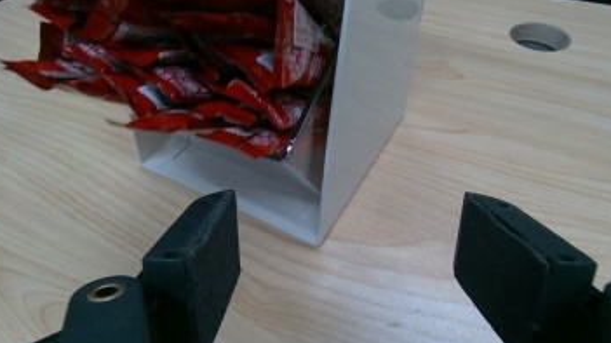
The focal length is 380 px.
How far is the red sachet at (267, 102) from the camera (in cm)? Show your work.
Actual size ≈ 2.7 cm
Opposite edges: (230, 83), (298, 118)
Size in pixels = √((298 − 230)² + (118 − 83)²) = 76 px
Distance = focal length × actual size / size in pixels = 380 × 2.7 / 76 = 13.5 cm
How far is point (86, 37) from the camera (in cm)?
15.6
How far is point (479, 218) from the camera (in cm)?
9.3
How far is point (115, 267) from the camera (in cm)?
20.6
